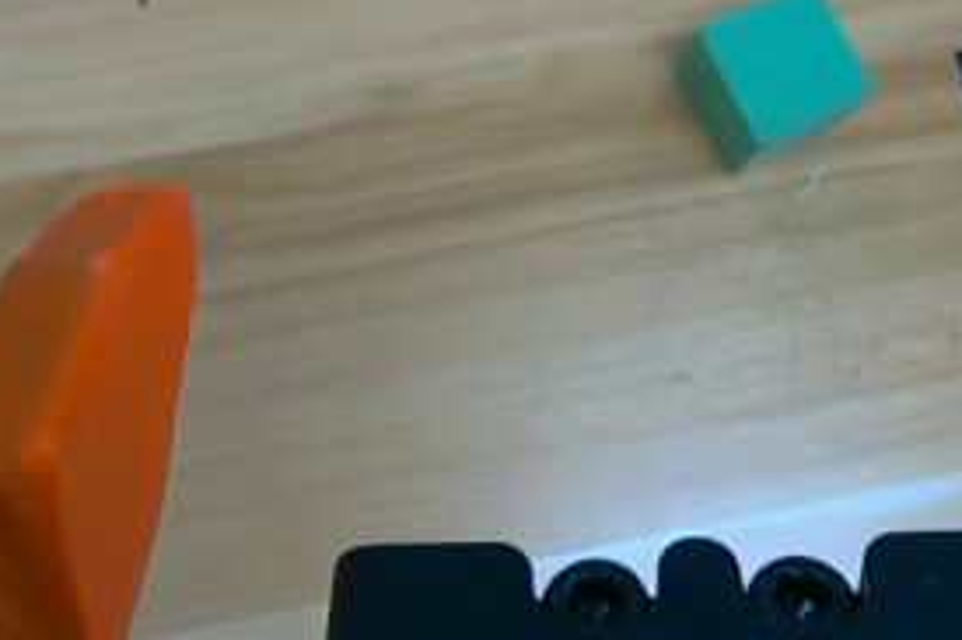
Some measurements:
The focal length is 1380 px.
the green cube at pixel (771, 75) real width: 4.9 cm.
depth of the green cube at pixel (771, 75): 40.3 cm.
